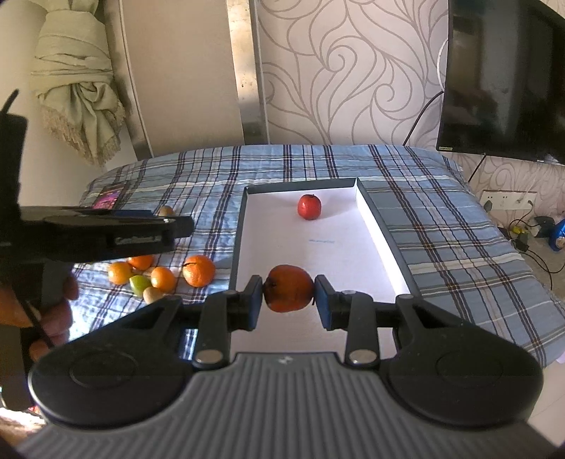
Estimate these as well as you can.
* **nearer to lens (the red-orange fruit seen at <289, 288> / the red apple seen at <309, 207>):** The red-orange fruit
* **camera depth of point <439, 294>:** 247 mm
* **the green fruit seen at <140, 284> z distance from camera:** 270 mm
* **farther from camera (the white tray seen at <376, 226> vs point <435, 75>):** Point <435, 75>
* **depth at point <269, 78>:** 587 mm
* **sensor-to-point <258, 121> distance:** 602 mm
